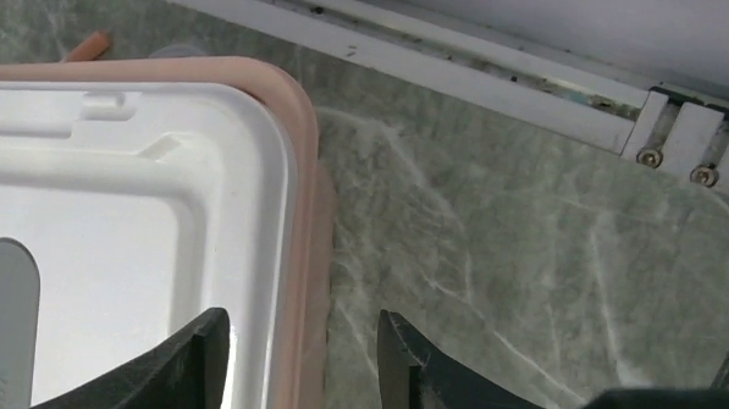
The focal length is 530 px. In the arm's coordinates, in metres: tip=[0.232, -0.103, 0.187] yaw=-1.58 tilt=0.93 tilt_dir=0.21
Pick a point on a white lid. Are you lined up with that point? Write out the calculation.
White lid: at (128, 177)
Going straight down, the gripper lands at: (396, 299)
Error right in the picture ≈ -0.070 m
Error up in the picture ≈ 0.048 m
Picture right, in the arm's axes = (cos(yaw), sin(yaw)) = (cos(-1.58), sin(-1.58)) = (-0.009, -1.000)
Picture up, in the arm's axes = (-sin(yaw), cos(yaw)) = (1.000, -0.009)
Move = error right × picture right + error up × picture up = -0.070 × (-0.009, -1.000) + 0.048 × (1.000, -0.009) = (0.049, 0.070) m
Target = tip + move = (0.232, -0.103) + (0.049, 0.070) = (0.281, -0.033) m
Length of the move = √(0.049² + 0.070²) = 0.085 m
Lined up (within 0.02 m)? 0.085 ≥ 0.02, so no
